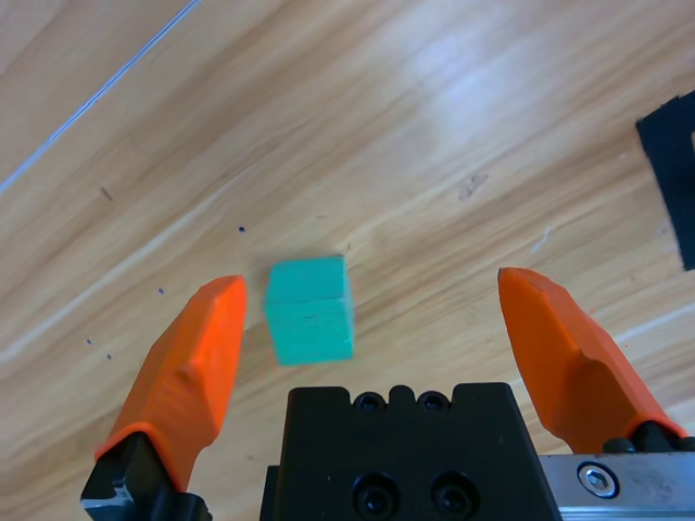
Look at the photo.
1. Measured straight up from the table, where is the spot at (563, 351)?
It's 13.1 centimetres up.
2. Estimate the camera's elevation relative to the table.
The camera is at 20.3 centimetres.
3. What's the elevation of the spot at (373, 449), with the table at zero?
It's 16.3 centimetres up.
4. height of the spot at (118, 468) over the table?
Its height is 16.0 centimetres.
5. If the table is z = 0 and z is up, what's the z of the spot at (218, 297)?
It's 10.7 centimetres up.
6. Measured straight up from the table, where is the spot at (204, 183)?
It's 0.0 centimetres up.
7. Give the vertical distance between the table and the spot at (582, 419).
Its height is 14.2 centimetres.
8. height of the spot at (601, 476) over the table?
Its height is 16.5 centimetres.
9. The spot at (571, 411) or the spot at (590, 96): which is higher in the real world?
The spot at (571, 411) is higher.
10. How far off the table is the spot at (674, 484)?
It's 16.6 centimetres up.
